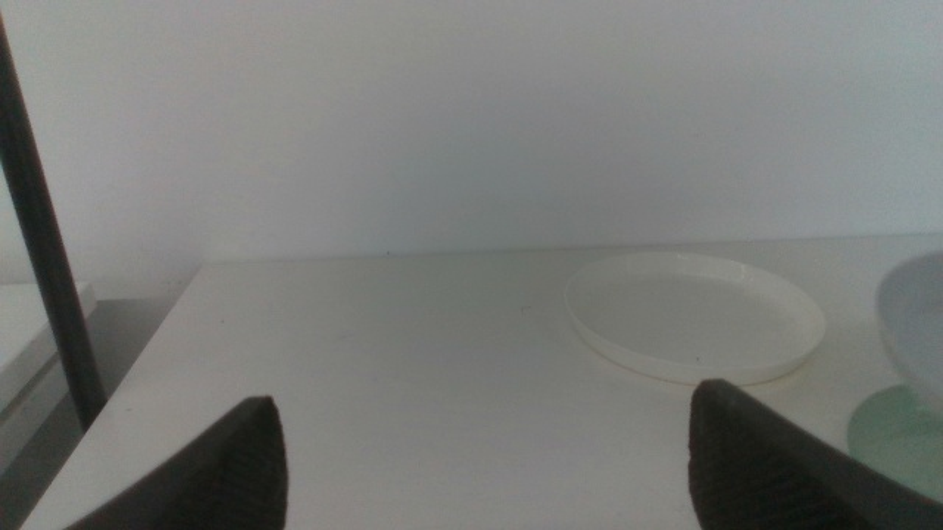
How far should the hand move laterally to line up with the dark pole located at (61, 295)?
a. 25.9 cm to the right
b. 25.9 cm to the left
b. 25.9 cm to the left
After a 20 cm push forward along its pointing axis, is the end effector still shy of the dark pole located at (61, 295)?
a. Yes
b. No
a. Yes
